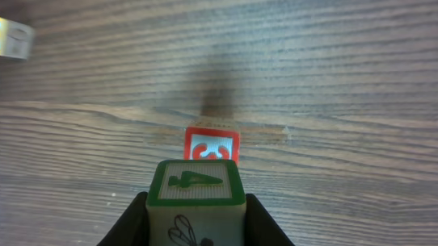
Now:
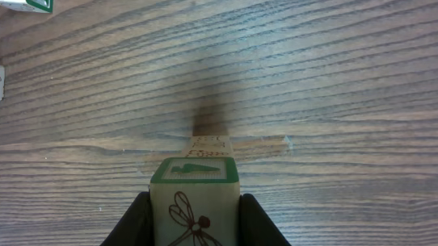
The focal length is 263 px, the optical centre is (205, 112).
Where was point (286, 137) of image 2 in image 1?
[286, 128]
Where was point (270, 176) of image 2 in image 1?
[266, 162]
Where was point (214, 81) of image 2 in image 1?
[227, 67]
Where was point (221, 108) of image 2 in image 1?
[230, 93]
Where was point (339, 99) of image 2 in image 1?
[340, 99]
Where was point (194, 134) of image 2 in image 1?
[202, 113]
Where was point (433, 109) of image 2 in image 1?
[426, 119]
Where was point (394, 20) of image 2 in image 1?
[401, 32]
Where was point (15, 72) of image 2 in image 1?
[43, 35]
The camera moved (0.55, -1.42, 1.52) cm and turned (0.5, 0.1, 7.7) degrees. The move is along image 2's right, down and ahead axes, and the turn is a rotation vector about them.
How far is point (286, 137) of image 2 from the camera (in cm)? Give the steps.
Same point in image 1: (286, 128)
Lens distortion: small
Without the rotation = (286, 128) rotated by (-0.5, -0.1, -7.7) degrees = (287, 119)
Shift in y = 119 - 137 = -18 px
Pixels from centre = 119 - 112 = 7 px
Depth = (focal length · move down - pixels from centre · move ahead) / shift = (263 · (-1.42) - 7 · 1.52) / (-18) = (-373.46 - 10.64) / (-18) = -384.1 / (-18) = 21.3 cm
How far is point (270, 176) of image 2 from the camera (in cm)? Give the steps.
Same point in image 1: (266, 162)
Lens distortion: small
Without the rotation = (266, 162) rotated by (-0.5, -0.1, -7.7) degrees = (272, 156)
Shift in y = 156 - 176 = -20 px
Pixels from centre = 156 - 112 = 44 px
Depth = (focal length · move down - pixels from centre · move ahead) / shift = (263 · (-1.42) - 44 · 1.52) / (-20) = (-373.46 - 66.88) / (-20) = -440.34 / (-20) = 22.0 cm
